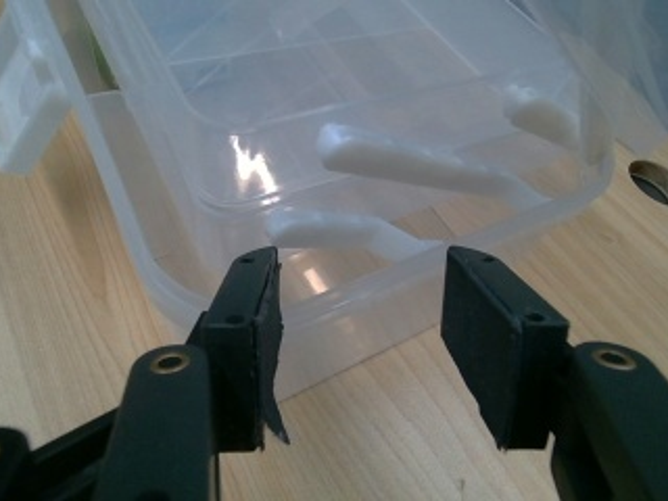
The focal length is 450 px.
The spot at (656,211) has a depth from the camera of 342 millimetres.
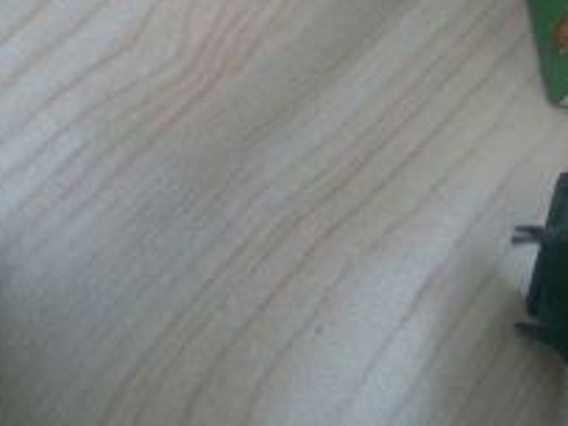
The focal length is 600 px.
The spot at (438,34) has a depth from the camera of 120 millimetres.
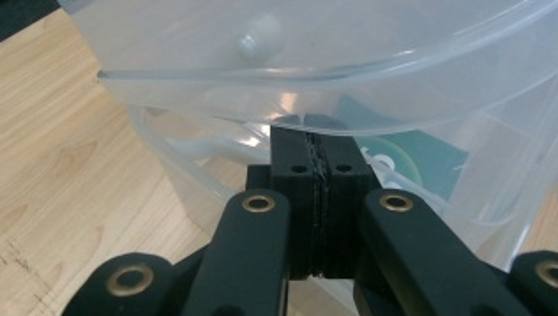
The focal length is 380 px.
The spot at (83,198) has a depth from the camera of 270 millimetres.
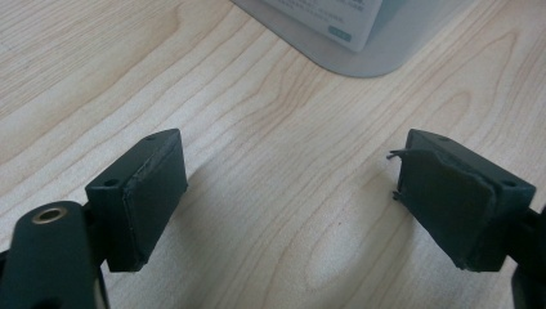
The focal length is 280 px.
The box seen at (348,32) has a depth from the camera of 116 millimetres.
